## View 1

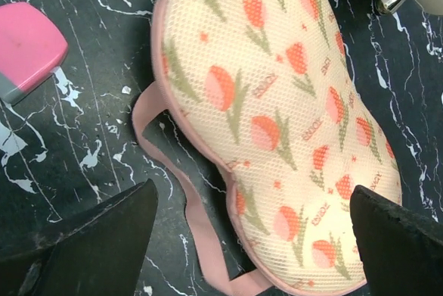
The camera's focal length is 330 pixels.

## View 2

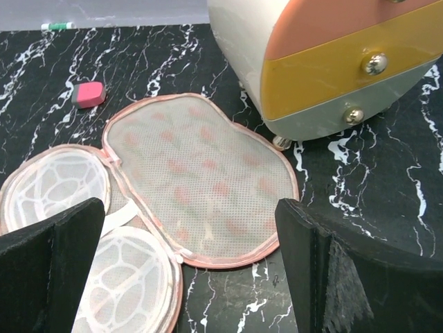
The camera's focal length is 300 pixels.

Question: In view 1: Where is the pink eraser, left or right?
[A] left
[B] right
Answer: A

